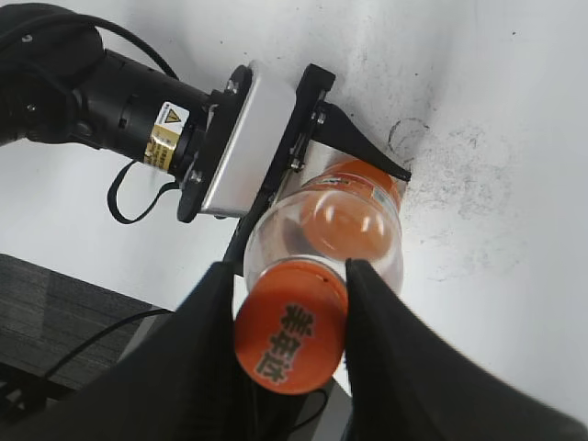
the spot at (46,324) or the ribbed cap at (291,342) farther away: The spot at (46,324).
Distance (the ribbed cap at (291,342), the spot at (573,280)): 0.29 m.
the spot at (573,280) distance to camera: 0.32 m.
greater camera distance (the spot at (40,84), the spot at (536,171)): The spot at (536,171).
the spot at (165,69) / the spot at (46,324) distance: 1.47 m.
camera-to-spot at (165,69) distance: 0.31 m.
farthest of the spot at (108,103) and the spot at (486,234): The spot at (486,234).
